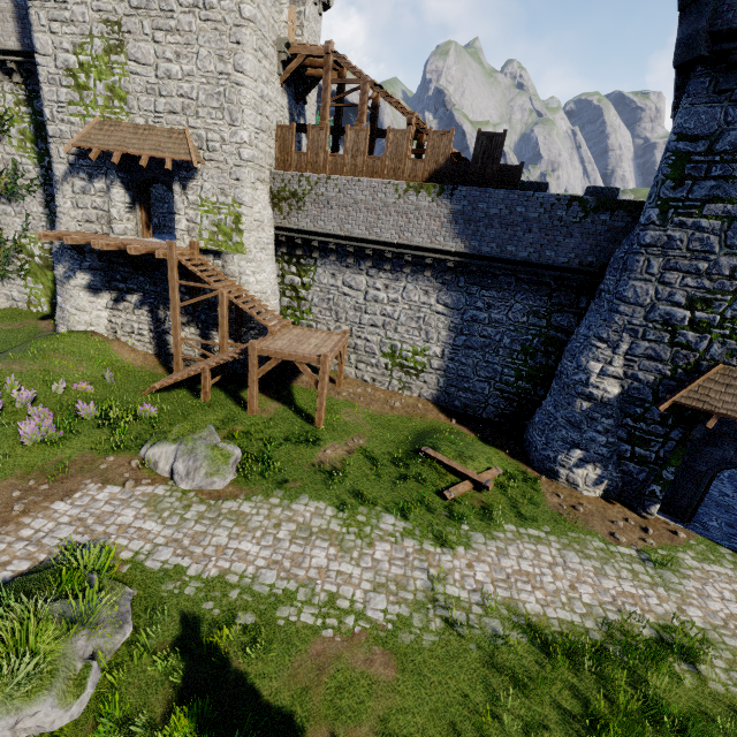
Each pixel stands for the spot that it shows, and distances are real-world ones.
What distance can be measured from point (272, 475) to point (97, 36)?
1951 centimetres

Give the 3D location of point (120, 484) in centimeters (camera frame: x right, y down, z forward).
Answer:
(-770, 359, 1143)

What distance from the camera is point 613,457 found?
44.9ft

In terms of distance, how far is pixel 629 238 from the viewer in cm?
1267

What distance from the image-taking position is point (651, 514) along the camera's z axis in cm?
1319

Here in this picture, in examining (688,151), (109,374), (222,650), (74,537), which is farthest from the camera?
(109,374)

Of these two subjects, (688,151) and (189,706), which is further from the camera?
(688,151)

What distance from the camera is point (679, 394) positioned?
1156 cm

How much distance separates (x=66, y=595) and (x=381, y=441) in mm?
10739

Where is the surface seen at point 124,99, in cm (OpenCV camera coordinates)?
(-1062, -1172, 1606)

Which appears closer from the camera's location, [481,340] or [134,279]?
[481,340]

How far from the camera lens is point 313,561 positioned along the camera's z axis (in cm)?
973

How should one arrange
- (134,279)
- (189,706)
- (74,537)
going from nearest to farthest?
(189,706)
(74,537)
(134,279)

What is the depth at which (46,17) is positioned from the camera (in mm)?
15445

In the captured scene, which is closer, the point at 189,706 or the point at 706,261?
the point at 189,706

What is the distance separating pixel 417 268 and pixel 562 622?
45.9 feet

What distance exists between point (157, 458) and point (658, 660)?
14.6 metres

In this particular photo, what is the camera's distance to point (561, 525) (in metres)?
12.2

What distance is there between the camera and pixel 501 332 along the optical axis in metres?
16.7

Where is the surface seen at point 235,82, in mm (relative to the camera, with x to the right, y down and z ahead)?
(-5513, -11861, 15273)

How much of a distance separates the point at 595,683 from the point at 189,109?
76.1 ft

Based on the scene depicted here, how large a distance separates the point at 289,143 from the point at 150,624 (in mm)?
19620

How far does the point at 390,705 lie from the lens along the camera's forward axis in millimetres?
6973
